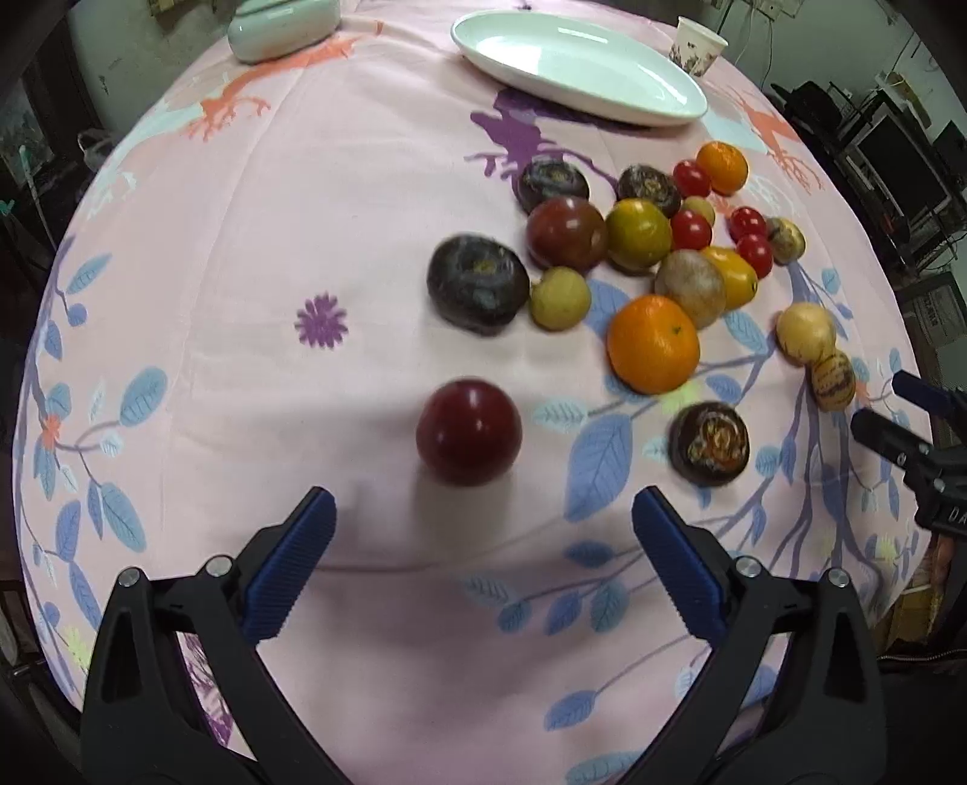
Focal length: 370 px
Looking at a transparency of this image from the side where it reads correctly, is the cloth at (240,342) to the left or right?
Left
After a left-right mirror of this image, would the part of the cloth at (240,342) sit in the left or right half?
Right
